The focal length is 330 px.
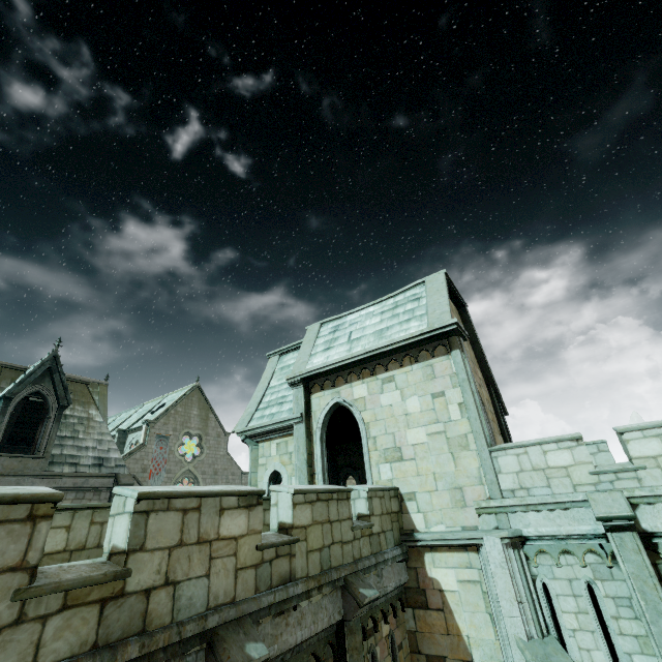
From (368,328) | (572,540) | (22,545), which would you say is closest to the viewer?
(22,545)

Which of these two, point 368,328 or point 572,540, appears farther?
point 368,328

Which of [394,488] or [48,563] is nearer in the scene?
[48,563]

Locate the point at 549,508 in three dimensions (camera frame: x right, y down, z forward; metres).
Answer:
(5.19, 4.21, 7.86)

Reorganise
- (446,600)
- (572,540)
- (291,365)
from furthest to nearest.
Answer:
(291,365) → (446,600) → (572,540)

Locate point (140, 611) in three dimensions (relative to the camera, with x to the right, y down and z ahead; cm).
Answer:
(-218, 320, 377)

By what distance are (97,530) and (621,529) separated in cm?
1055

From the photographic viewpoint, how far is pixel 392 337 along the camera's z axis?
11422mm

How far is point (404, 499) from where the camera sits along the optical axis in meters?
9.87

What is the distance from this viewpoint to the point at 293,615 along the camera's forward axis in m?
5.46

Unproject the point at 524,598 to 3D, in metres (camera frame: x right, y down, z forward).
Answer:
(4.42, 6.10, 7.55)

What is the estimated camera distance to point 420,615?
28.4ft

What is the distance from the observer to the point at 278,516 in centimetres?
636

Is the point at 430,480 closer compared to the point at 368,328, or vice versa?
the point at 430,480

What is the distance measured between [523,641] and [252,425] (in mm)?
10267

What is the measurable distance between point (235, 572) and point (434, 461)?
21.7 ft

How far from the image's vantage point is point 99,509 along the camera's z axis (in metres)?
6.58

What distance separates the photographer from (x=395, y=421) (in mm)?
10867

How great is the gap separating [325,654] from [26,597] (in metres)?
5.35

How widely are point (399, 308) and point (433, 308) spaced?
5.30ft

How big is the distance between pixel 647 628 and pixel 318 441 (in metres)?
8.95

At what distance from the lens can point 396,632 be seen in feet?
26.5

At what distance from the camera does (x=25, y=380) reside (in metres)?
17.3
